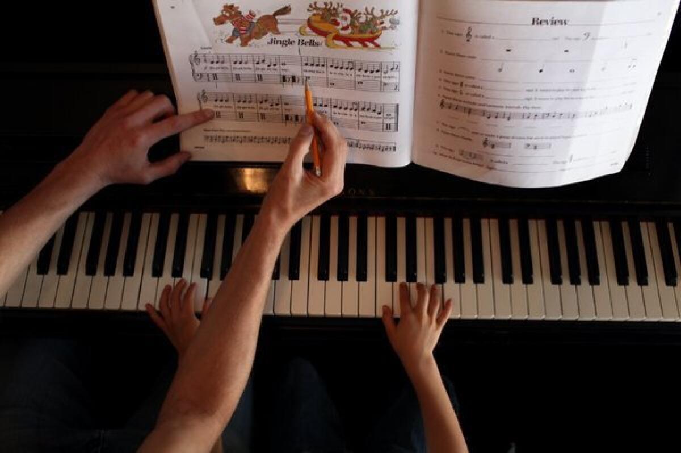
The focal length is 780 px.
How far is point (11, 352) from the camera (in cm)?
115.3
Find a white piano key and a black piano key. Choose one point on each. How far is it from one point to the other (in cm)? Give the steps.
White piano key: at (585, 285), depth ≈ 105.3 cm
Black piano key: at (439, 249), depth ≈ 105.7 cm
Offset across the image ≈ 20.3 cm
Depth offset = 105.7 − 105.3 = 0.4 cm
Total distance = √(offset across the image² + depth offset²) = √(20.3² + 0.4²) = 20.3 cm
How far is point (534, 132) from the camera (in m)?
0.91
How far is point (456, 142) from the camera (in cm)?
93.8
